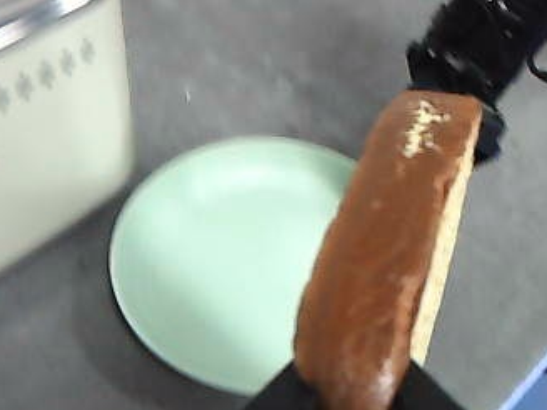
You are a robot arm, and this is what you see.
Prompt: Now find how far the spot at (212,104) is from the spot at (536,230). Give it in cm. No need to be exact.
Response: About 26 centimetres.

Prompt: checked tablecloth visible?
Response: No.

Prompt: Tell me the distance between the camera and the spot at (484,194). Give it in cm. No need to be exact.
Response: About 56 centimetres.

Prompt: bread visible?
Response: Yes.

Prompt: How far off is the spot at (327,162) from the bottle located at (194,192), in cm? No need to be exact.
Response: I can't see the bottle here.

